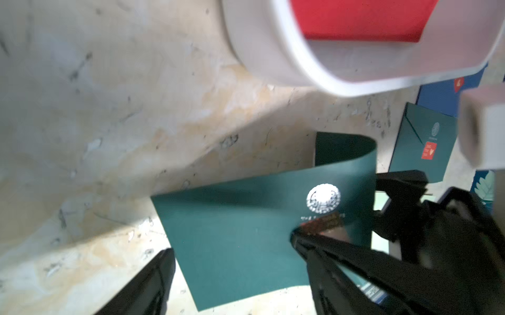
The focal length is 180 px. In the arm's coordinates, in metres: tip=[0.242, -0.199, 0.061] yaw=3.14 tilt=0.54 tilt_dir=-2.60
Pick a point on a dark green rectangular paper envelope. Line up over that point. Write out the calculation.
Dark green rectangular paper envelope: pixel (246, 232)
Going straight down, the gripper lands at: (224, 227)
Offset right in the image: about 0.014 m
Offset up in the image: about -0.005 m
Image right, in the arm's axes = (cos(yaw), sin(yaw)) = (cos(3.14), sin(3.14)) = (-1.000, 0.002)
Image up, in the arm's axes = (-sin(yaw), cos(yaw)) = (-0.002, -1.000)
Move = offset right * image right + offset up * image up = 0.014 * (-1.000, 0.002) + (-0.005) * (-0.002, -1.000) = (-0.014, 0.005) m
Target = tip + move = (0.242, -0.199) + (-0.014, 0.005) = (0.228, -0.194) m
Length of the move = sqrt((-0.014)^2 + 0.005^2) = 0.015 m
Lined up before the move (within 0.02 m)? 0.015 < 0.02, so yes
